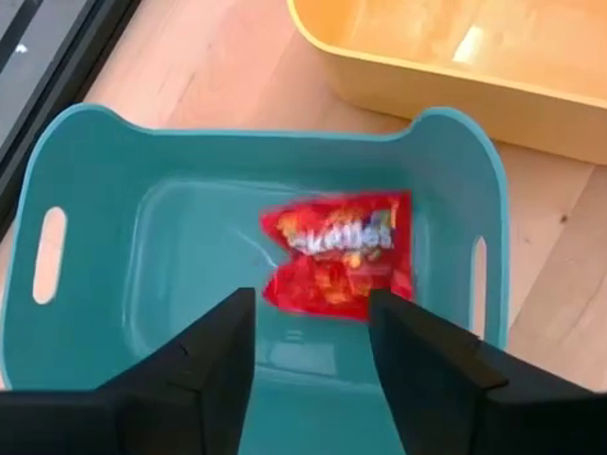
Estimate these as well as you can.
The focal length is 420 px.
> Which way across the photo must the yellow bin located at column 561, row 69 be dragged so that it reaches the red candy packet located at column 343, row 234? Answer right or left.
left
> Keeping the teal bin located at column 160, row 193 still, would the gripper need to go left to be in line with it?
yes
